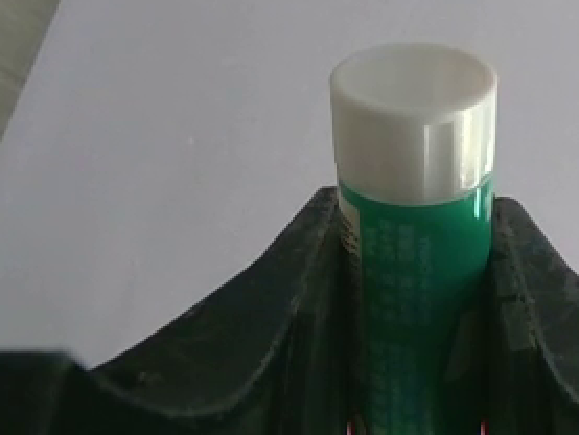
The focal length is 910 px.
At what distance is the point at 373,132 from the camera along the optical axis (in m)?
0.10

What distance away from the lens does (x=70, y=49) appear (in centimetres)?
74.9

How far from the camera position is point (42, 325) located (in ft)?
2.45

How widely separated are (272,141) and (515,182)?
205mm

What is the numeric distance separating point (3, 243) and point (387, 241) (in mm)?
683

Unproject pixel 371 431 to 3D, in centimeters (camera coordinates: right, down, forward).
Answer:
(1.1, 2.8, 12.2)

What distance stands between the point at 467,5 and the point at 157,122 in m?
0.28

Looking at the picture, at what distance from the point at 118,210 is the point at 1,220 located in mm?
88

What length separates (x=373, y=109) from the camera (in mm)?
98

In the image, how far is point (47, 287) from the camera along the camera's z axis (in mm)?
748

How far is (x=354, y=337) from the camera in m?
0.12

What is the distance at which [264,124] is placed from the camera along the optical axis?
2.465 ft

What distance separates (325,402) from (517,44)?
0.69m

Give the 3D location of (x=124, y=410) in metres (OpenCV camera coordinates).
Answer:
(-0.007, 0.009, 0.044)

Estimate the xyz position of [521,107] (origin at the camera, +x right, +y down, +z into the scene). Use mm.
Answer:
(199, -93, 748)

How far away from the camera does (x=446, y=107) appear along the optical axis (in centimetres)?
9.7

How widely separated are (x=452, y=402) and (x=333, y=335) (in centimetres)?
1.7

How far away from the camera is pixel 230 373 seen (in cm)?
8.2
